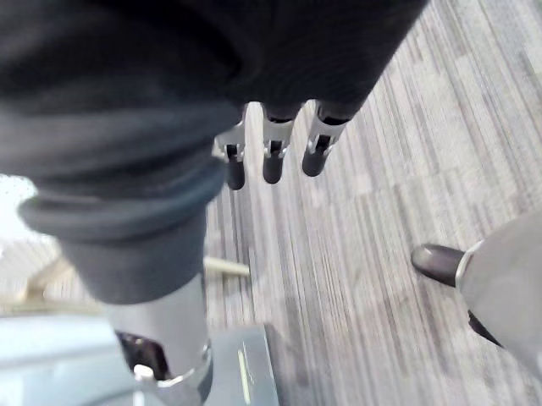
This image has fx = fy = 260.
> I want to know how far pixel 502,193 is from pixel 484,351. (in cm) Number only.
29.5
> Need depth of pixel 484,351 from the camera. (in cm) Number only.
44.3
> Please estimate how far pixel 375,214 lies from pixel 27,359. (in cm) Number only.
60.7
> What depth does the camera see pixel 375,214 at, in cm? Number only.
57.9
